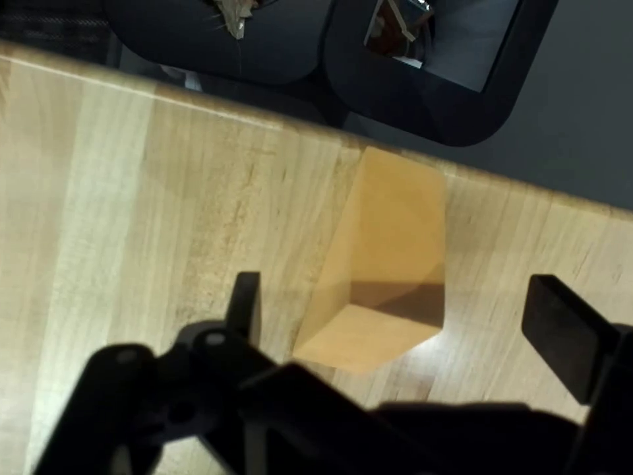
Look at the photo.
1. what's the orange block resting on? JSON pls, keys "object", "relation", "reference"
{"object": "orange block", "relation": "on", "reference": "light wooden surface"}
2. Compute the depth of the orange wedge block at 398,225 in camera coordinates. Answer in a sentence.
The depth at the orange wedge block at 398,225 is 0.188 m.
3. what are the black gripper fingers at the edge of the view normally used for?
grasping and holding objects
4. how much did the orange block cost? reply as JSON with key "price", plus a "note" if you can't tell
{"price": null, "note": "can't tell the price from a photo"}
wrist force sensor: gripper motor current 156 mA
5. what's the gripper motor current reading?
156 mA
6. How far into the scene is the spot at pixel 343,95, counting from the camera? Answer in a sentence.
The spot at pixel 343,95 lies at roughly 0.635 m from the camera.
